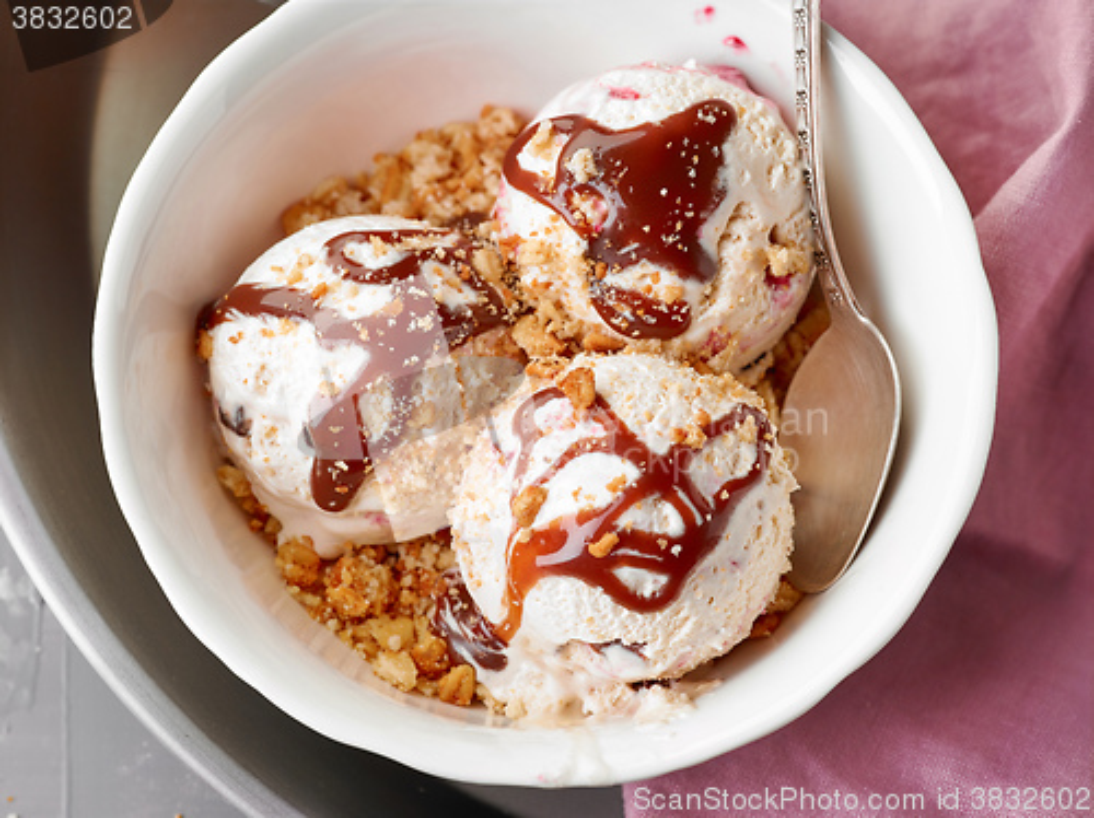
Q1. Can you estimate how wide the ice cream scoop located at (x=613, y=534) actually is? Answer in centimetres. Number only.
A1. 5

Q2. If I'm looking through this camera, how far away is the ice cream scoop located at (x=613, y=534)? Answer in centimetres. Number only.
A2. 24

